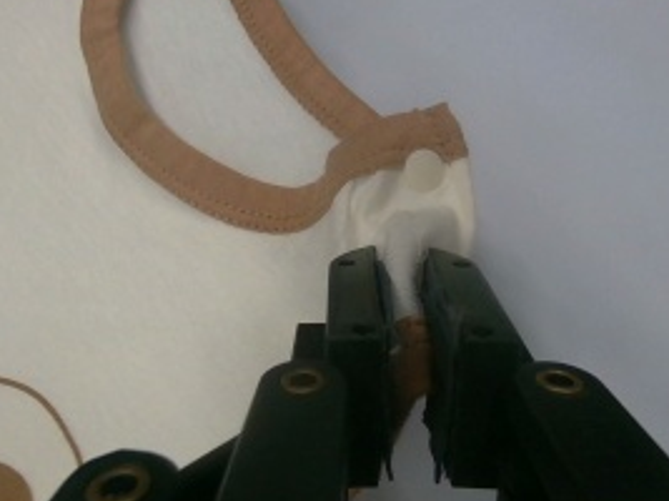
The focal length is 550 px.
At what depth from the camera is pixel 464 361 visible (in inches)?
2.88

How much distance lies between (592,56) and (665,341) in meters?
0.116

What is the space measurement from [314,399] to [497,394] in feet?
0.085

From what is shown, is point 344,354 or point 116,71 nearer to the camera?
point 344,354

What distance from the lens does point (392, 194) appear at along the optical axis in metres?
0.106

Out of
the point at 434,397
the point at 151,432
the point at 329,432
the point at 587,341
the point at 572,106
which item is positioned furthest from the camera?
the point at 572,106

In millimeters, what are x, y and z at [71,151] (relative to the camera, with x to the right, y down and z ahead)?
(-76, -29, 160)

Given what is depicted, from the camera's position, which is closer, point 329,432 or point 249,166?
point 329,432

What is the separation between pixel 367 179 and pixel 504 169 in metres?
0.087

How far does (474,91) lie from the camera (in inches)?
7.82

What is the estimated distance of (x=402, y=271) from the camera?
97 millimetres

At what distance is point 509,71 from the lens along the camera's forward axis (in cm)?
20.4

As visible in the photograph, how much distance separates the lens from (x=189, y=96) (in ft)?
0.518

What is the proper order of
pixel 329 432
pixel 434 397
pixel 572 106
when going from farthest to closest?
pixel 572 106 → pixel 434 397 → pixel 329 432

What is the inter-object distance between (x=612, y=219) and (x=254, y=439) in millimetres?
152

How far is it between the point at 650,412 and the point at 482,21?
0.512 ft

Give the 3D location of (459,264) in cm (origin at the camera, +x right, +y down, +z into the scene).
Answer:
(2.2, 0.2, 9.4)

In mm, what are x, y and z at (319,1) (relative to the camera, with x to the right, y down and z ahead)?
(-6, -100, 222)

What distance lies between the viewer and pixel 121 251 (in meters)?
0.142

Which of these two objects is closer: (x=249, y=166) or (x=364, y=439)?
(x=364, y=439)

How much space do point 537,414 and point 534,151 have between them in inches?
5.54

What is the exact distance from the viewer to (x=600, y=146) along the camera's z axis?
0.613 feet

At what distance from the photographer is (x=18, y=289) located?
0.147m
